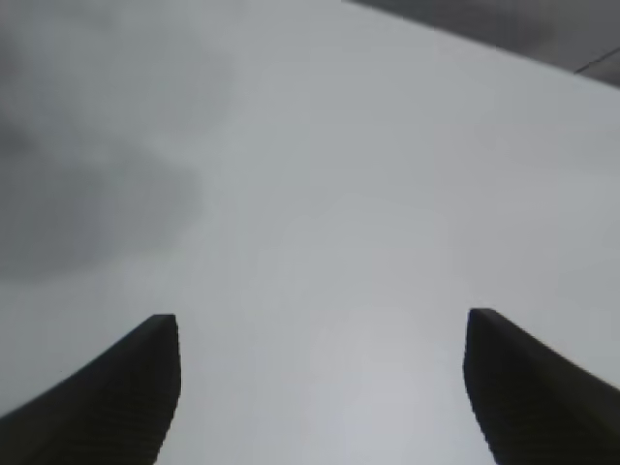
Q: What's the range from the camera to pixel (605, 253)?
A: Around 41.7 centimetres.
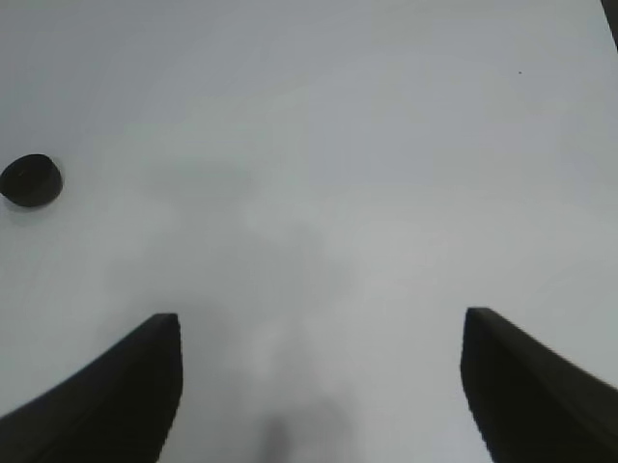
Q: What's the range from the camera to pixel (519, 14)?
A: Around 52.0 centimetres.
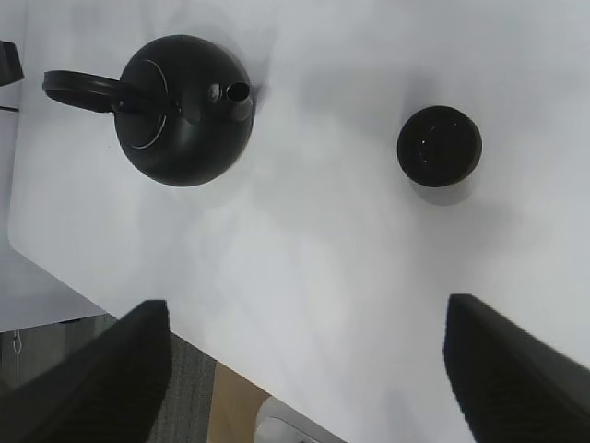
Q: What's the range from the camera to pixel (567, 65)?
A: Around 27.8 centimetres.
